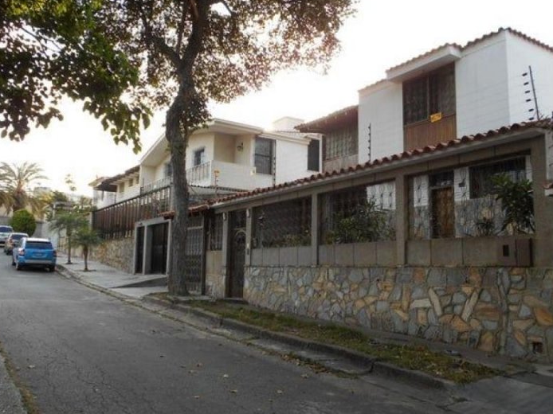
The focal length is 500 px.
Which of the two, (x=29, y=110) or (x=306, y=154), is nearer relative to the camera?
(x=29, y=110)

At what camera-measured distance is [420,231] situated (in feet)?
29.3

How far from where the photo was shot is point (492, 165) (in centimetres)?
789

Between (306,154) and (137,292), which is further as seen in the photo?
(306,154)

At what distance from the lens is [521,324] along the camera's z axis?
705 cm

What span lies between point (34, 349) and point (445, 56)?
11939mm

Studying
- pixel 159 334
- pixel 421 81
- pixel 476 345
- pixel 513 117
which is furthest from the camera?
pixel 421 81

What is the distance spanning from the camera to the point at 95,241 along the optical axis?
2517 centimetres

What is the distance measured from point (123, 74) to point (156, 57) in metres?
11.0

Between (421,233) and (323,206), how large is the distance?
2.92 metres

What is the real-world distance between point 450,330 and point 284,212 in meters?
5.85

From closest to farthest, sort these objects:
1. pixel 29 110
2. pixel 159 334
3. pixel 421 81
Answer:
pixel 29 110
pixel 159 334
pixel 421 81

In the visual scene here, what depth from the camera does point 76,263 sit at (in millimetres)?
30236

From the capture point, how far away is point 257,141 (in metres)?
25.5

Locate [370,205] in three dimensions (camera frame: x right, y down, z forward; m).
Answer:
(1.91, -0.04, 10.01)

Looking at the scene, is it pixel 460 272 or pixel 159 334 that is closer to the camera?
pixel 460 272

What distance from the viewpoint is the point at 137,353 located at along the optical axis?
24.4 feet

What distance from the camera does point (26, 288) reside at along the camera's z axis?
644 inches

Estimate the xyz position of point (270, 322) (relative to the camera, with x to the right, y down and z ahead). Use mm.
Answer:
(-124, 2391, 10277)

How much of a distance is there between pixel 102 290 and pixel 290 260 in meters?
8.78

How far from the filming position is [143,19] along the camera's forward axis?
14.2 m

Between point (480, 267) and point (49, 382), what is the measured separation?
6.21 meters

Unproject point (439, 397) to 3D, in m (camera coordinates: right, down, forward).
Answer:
(1.93, 2.26, 5.86)
